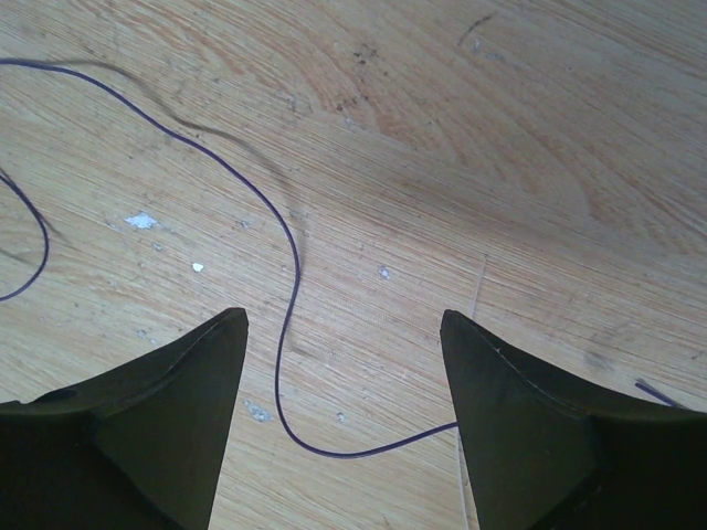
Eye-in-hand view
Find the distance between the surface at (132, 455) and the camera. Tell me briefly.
The depth of the surface at (132, 455) is 7.2 centimetres.
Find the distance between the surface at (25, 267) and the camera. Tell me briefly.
The depth of the surface at (25, 267) is 23.3 centimetres.
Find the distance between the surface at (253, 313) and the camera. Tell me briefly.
The depth of the surface at (253, 313) is 21.7 centimetres.
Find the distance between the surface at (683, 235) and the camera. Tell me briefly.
The depth of the surface at (683, 235) is 17.1 centimetres.
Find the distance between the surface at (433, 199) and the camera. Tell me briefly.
The depth of the surface at (433, 199) is 18.5 centimetres.
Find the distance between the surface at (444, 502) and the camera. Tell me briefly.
The depth of the surface at (444, 502) is 23.1 centimetres.
